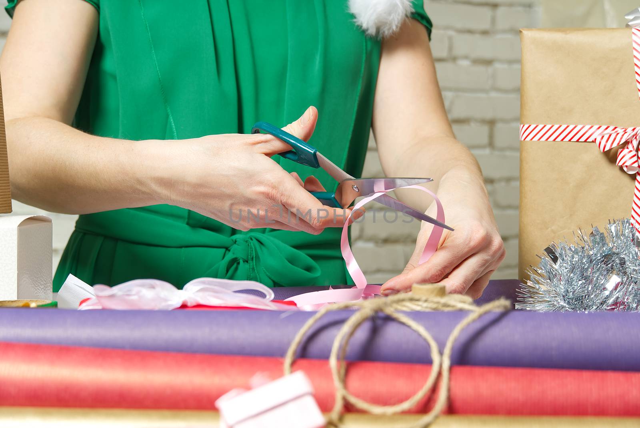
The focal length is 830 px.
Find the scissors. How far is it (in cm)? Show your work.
Location: (343, 177)
Endpoints: (251, 131), (453, 229)
Apparent span = sqrt((453 - 251)**2 + (229 - 131)**2) = 225 px
Physical span ~ 20.0 cm
Depth = focal length * physical span / apparent span = 830 * 20.0 / 225 = 73.8 cm
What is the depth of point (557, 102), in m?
0.811
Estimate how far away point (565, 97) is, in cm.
80.9
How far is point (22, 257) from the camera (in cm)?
63.9
